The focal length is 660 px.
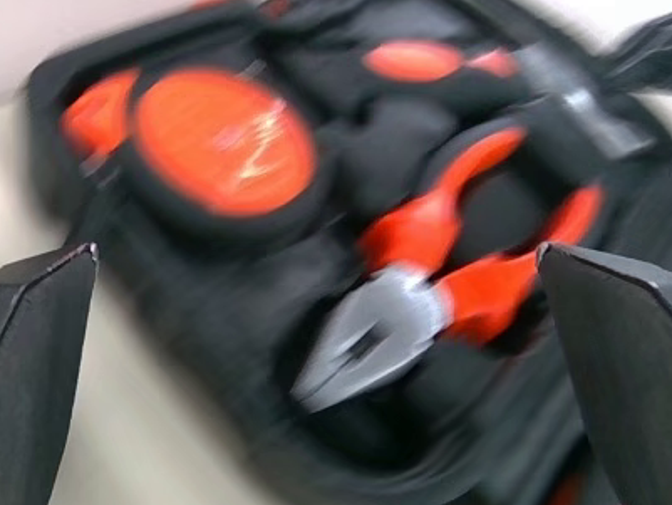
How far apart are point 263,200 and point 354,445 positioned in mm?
56

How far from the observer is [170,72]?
0.548ft

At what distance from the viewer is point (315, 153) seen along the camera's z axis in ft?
0.556

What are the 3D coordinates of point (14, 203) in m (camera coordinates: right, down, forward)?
(-0.078, -0.012, 0.155)

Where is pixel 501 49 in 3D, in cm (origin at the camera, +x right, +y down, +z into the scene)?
(6.2, -7.7, 25.6)

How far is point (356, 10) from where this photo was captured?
229mm

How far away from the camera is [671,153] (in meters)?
0.248

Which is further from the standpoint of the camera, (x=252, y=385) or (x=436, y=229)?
(x=436, y=229)

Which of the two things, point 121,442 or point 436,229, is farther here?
point 436,229

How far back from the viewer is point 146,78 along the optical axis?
0.537 ft

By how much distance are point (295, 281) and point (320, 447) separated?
1.42 inches

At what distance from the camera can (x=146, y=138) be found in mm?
148

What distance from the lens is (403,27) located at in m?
0.240

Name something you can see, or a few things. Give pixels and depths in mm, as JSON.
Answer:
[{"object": "round orange tape measure", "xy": [225, 150], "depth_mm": 154}]

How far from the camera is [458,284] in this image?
168 mm

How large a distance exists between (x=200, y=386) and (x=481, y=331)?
7.0cm

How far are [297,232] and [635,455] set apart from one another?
8.6 cm
